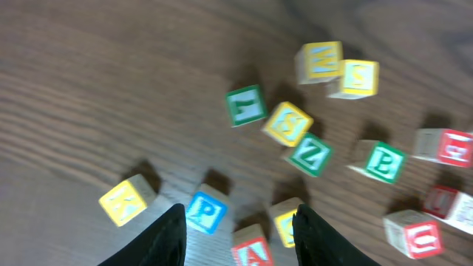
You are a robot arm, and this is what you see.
Edge to edge, the yellow block seen at 322,52 spans 33 millimeters.
A grasp on the blue-lettered cube seen at 208,207 requires a jaw opening of about 31 millimeters.
Relative to the camera, the blue-lettered cube seen at 208,207 sits at a depth of 207 millimeters.
The camera sees the yellow block seen at 322,52 at a depth of 209 millimeters.
